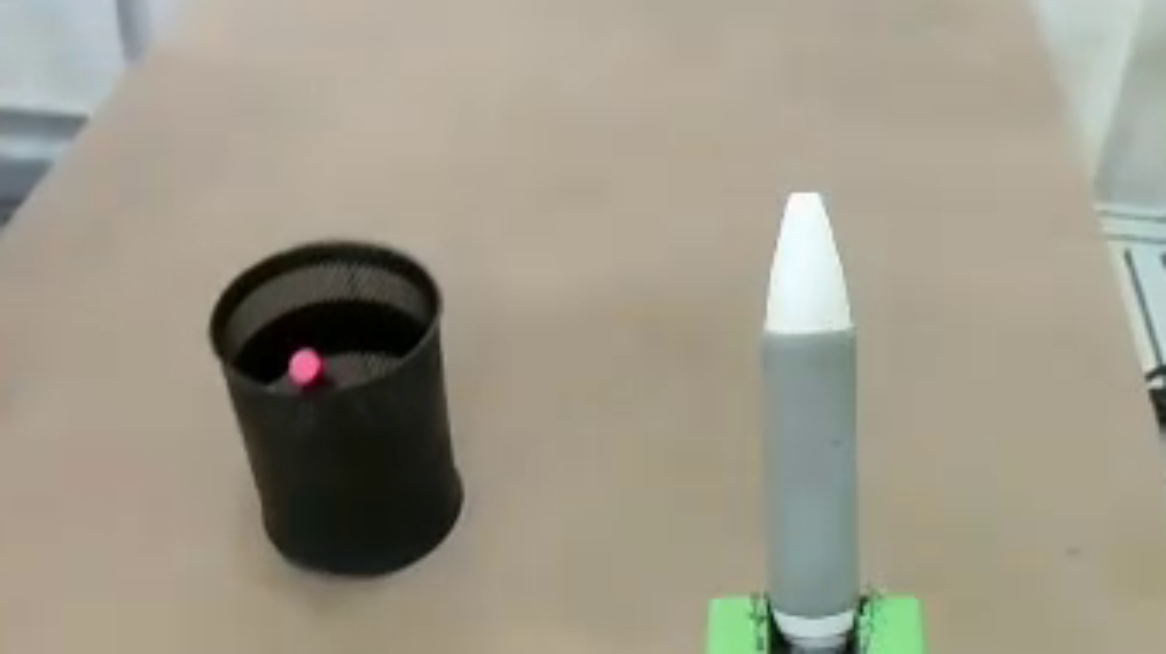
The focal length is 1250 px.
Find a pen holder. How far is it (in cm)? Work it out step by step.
Location: (352, 321)
Opposite edges: (316, 247), (355, 571)
Apparent size = √((355 - 316)² + (571 - 247)²) = 326 px
Physical size ≈ 12.1 cm
Distance = focal length · physical size / apparent size = 1250 · 12.1 / 326 = 46.4 cm
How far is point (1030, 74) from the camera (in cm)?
78.9
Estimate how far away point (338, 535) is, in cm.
43.3
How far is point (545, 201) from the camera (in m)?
0.634
